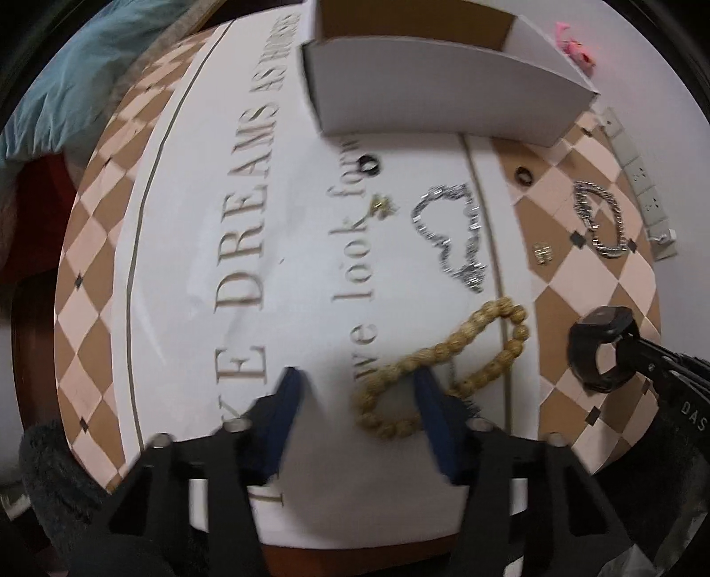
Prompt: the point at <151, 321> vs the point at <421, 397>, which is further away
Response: The point at <151, 321>

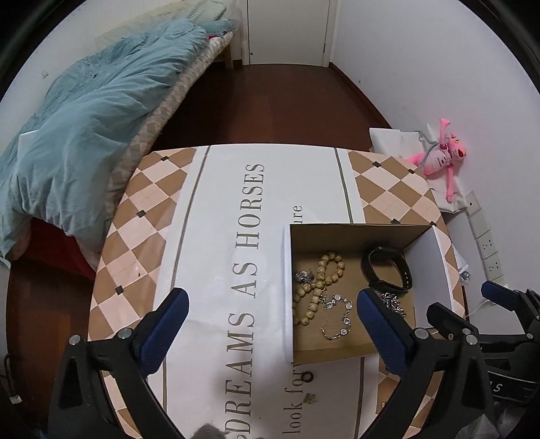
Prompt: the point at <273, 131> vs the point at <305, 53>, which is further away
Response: The point at <305, 53>

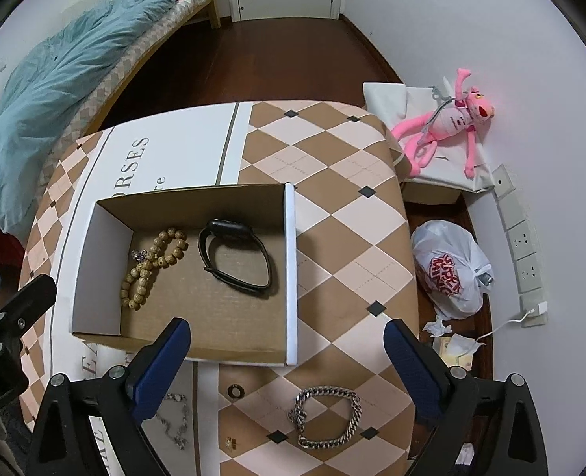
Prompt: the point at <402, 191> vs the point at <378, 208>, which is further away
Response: The point at <402, 191>

